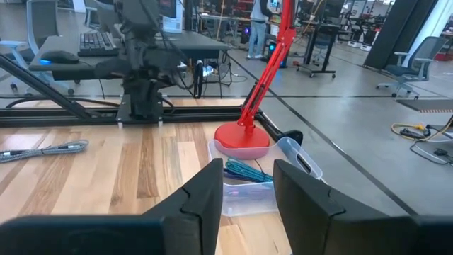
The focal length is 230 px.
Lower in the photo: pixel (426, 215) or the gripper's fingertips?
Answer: pixel (426, 215)
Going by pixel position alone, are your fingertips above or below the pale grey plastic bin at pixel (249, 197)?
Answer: above
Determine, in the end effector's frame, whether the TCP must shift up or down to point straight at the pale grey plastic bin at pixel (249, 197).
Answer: down
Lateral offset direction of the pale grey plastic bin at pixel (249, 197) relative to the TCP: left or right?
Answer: right
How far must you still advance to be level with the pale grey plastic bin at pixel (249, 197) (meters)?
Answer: 0.221
